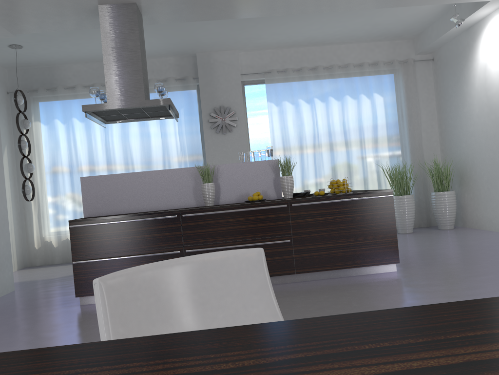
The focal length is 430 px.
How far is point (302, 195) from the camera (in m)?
5.098
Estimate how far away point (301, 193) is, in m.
5.098
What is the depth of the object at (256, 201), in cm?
463.1
